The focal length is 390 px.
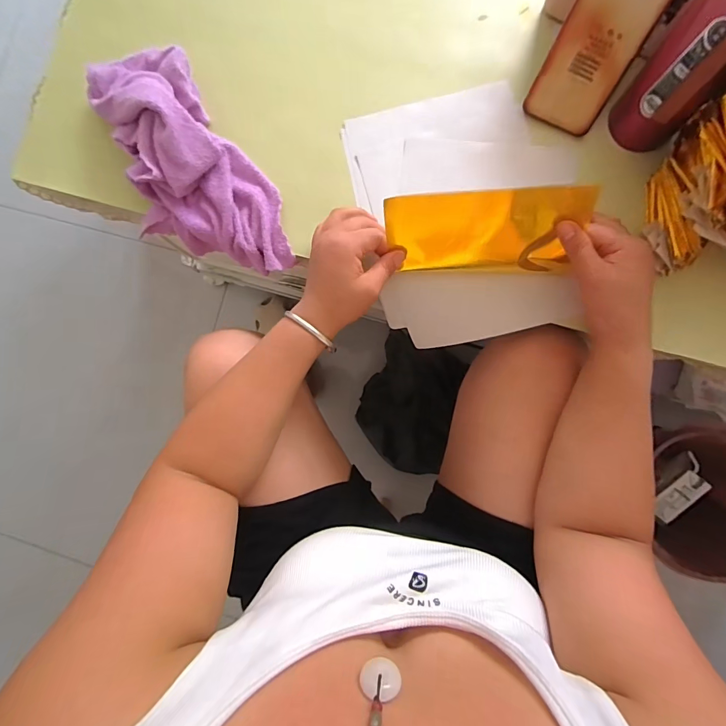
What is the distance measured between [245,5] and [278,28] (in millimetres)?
49

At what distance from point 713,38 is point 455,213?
0.721 ft

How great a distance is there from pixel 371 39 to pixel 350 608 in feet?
1.968

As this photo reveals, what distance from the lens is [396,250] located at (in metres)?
0.400

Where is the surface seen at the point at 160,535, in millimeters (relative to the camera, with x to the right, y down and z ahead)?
(-154, 131, 297)

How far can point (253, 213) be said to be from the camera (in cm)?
44.6

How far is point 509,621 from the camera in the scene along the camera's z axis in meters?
0.290

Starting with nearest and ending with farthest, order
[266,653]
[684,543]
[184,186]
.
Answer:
[266,653] < [184,186] < [684,543]

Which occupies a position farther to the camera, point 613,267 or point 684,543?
point 684,543

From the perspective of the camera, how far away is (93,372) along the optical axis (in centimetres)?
121.7

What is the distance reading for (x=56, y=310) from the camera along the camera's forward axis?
105.9 centimetres

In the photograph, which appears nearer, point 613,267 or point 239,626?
point 239,626

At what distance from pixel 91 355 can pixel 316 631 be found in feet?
4.040

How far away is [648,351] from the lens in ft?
1.132

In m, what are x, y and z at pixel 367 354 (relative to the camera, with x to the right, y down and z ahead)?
(0.017, -0.031, 1.371)

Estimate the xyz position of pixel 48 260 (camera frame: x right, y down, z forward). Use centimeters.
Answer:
(-81.4, -26.6, 101.3)

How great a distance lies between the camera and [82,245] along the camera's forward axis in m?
1.083

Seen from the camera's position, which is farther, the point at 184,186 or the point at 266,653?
the point at 184,186

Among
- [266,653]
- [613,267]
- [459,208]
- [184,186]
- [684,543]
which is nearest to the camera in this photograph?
[266,653]

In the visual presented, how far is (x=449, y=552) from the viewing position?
1.179 ft

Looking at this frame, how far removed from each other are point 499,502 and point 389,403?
0.375m

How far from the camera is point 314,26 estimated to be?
47.9 cm

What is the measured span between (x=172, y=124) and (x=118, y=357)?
44.53 inches
